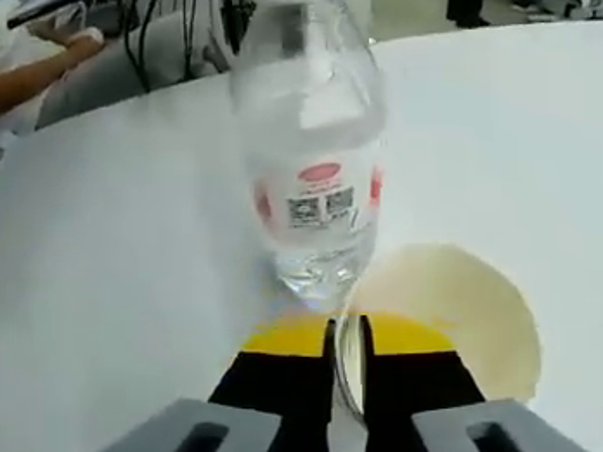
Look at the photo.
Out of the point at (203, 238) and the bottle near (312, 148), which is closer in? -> The bottle near (312, 148).
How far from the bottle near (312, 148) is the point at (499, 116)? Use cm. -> 26.0 cm.
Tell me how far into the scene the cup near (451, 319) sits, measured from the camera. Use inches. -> 4.7 in.
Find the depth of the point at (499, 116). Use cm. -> 28.7 cm.
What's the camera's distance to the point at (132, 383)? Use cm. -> 17.4 cm.
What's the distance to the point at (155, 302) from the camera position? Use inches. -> 8.1 in.
